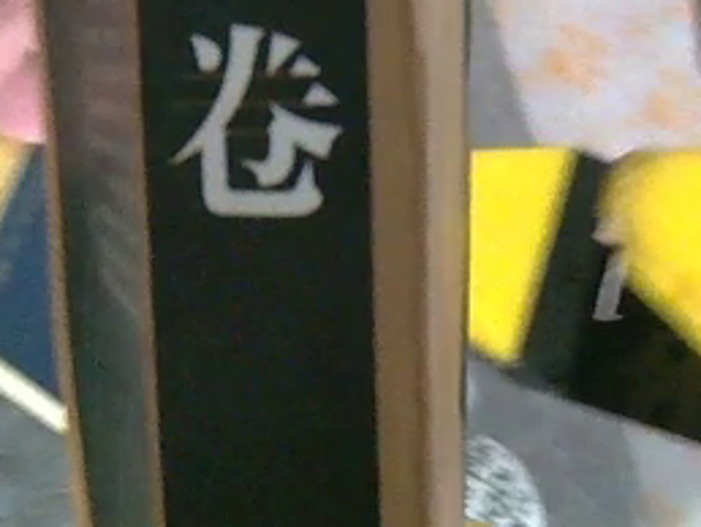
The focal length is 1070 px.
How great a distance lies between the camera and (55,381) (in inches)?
12.94

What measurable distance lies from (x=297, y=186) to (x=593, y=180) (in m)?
0.173

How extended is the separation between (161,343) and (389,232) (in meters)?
0.012

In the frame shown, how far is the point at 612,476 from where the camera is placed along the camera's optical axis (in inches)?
27.65

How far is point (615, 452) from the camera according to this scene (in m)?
0.722

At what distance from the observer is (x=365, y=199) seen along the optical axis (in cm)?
4.9

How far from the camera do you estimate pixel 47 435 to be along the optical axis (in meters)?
0.336

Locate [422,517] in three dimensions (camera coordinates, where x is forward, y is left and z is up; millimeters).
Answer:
(52, -3, -12)

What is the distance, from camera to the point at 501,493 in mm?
496

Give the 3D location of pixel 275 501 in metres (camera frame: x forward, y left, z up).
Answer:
(0.052, 0.004, -0.011)

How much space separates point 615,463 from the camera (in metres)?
0.714

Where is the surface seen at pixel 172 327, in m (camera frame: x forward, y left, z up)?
(0.051, 0.008, -0.003)

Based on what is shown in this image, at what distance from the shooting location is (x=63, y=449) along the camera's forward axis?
0.339 meters

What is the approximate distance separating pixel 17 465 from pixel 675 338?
0.196 metres

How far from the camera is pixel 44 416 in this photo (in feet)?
1.093

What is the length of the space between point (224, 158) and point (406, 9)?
0.035 feet
